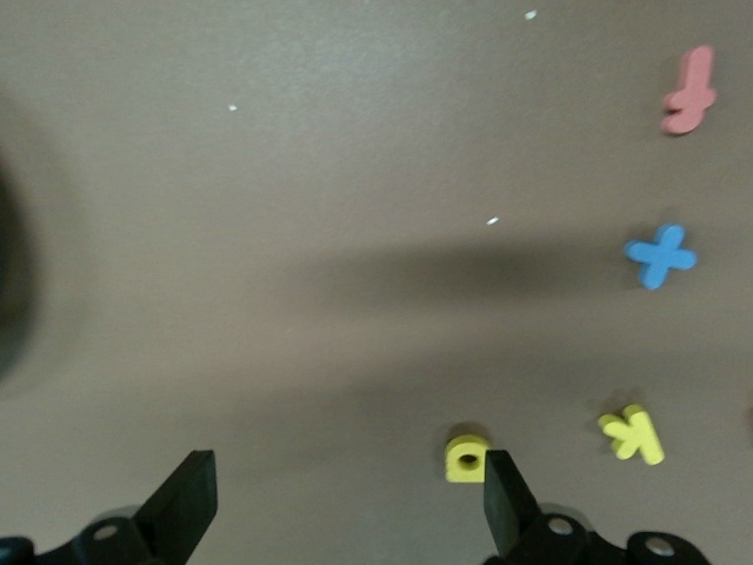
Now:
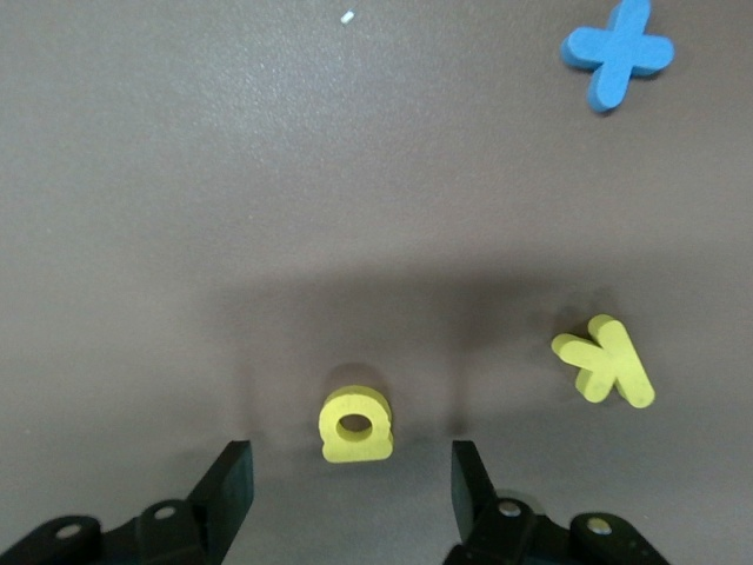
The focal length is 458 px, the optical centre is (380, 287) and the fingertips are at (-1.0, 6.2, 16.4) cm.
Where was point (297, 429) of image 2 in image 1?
[427, 458]
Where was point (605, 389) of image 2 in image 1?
[631, 451]
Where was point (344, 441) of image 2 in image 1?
[461, 469]
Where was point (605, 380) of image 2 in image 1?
[631, 446]
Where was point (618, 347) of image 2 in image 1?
[642, 428]
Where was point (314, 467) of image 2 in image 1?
[437, 483]
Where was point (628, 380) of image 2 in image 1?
[648, 448]
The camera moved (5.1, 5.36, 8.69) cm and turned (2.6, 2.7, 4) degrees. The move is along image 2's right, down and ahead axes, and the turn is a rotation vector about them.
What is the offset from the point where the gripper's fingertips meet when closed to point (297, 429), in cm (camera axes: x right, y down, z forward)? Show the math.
Match in image 1: (427, 458)
Lens distortion: small
Corrected for the turn = (427, 458) rotated by (-2.6, -2.7, -4) degrees = (419, 478)
Parallax in x = 419 − 297 = 122 px
Pixels from centre = 419 − 380 = 39 px
Depth = (focal length × move right − pixels from centre × move ahead) ÷ parallax = (458 × 5.1 − 39 × 8.69) ÷ 122 = (2335.8 − 338.91) ÷ 122 = 1996.89 ÷ 122 = 16.4 cm
Right of the camera = (x − centre x) × depth ÷ focal length = (297 − 380) × 16.4 ÷ 458 = -3.0 cm
Down from the camera = (y − centre y) × depth ÷ focal length = (429 − 287) × 16.4 ÷ 458 = 5.1 cm
From the fingertips = (right, down, depth) − fingertips = (-3.0, 5.1, 16.4) − (-1.0, 6.2, 16.4) = (-2.0, -1.1, 0.0) cm
Between the fingers? maybe
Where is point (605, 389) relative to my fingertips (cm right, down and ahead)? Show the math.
Match in image 1: (631, 451)
Lens distortion: small
Corrected for the turn = (631, 451) rotated by (-2.6, -2.7, -4) degrees = (619, 453)
Parallax in y = 453 − 389 = 64 px
Pixels from centre = 453 − 287 = 166 px
Depth = (focal length × move down − pixels from centre × move ahead) ÷ parallax = (458 × 5.36 − 166 × 8.69) ÷ 64 = (2454.88 − 1442.54) ÷ 64 = 1012.34 ÷ 64 = 15.8 cm
Right of the camera = (x − centre x) × depth ÷ focal length = (605 − 380) × 15.8 ÷ 458 = 7.8 cm
Down from the camera = (y − centre y) × depth ÷ focal length = (389 − 287) × 15.8 ÷ 458 = 3.5 cm
From the fingertips = (right, down, depth) − fingertips = (7.8, 3.5, 15.8) − (-1.0, 6.2, 16.4) = (8.8, -2.7, -0.6) cm
Between the fingers? no
